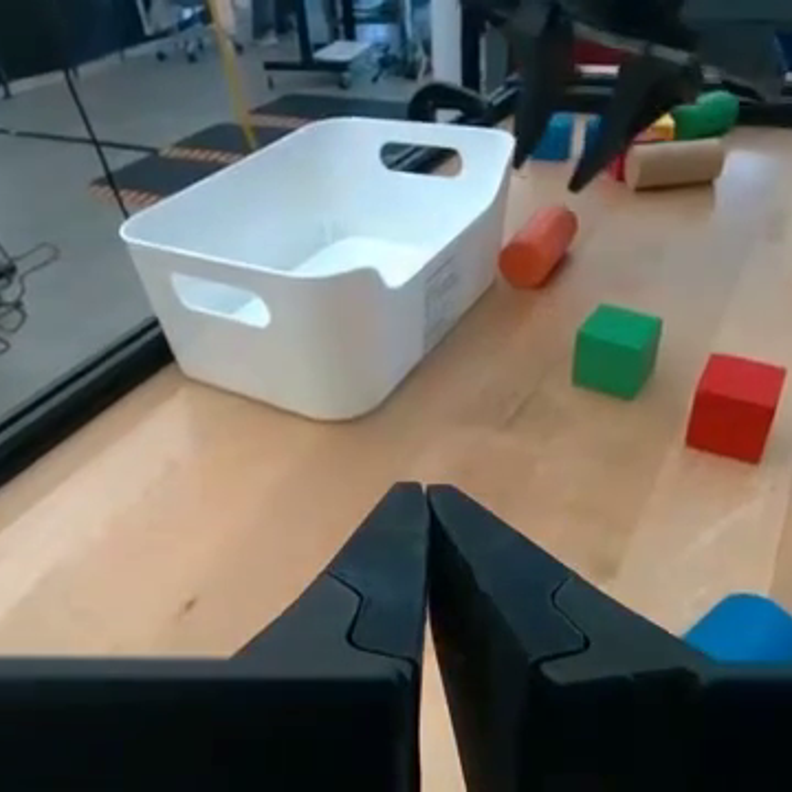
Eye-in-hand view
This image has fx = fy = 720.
The forward offset of the red cube located at (740, 383) from the gripper's fingertips along the approach axis is 17 cm.
The axial distance from the jaws to the white bin located at (267, 295) is 20 cm.
The blue cylinder located at (744, 630) is located 14 cm from the end effector's fingertips.
Measured at the fingertips, my distance to the green cube located at (619, 337) is 24 cm.
I need to move sideways to line up with the red cube located at (740, 383), and the move is 14 cm right.
